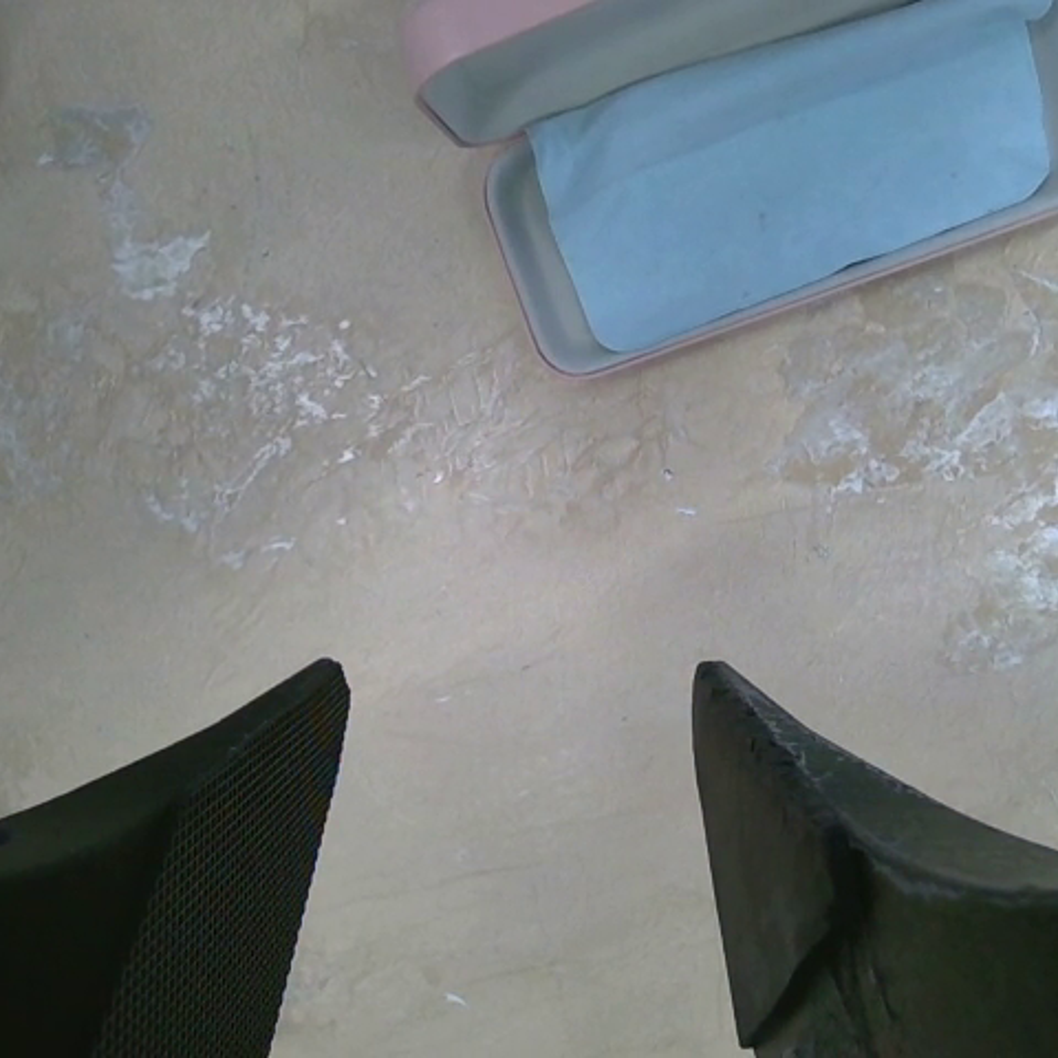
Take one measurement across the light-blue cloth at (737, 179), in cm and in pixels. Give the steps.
True size ≈ 13.7 cm
Edges: (560, 249), (1034, 64)
Size in pixels = √((1034 - 560)² + (249 - 64)²) = 509 px
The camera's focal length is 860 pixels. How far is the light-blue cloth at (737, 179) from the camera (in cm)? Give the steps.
Distance from the camera = focal length × true size / size in pixels = 860 × 13.7 / 509 = 23.1 cm
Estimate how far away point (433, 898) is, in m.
0.313
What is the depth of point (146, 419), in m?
0.275
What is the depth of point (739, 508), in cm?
26.9
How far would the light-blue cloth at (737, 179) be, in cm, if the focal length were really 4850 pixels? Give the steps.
Distance from the camera = focal length × true size / size in pixels = 4850 × 13.7 / 509 = 130.5 cm
